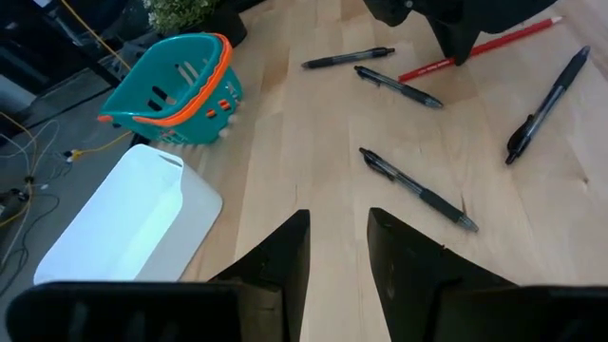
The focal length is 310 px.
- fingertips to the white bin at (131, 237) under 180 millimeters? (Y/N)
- N
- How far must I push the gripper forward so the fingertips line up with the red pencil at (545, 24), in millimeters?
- 257 millimeters forward.
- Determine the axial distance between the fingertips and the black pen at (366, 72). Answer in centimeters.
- It's 32.1 centimeters.
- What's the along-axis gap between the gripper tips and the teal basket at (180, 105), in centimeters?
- 30.2 centimeters or so.
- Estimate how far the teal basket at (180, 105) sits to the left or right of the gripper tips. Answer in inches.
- 6.8 inches left, more or less.
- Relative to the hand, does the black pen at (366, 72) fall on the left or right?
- Pretty sure it's right.
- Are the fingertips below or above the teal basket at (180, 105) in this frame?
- In the frame, the fingertips are below the teal basket at (180, 105).
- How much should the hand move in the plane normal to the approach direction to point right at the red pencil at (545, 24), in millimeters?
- Go 238 millimeters right and 95 millimeters up.
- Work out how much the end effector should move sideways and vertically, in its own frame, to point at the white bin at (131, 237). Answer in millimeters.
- Move the gripper 262 millimeters left and 179 millimeters down.
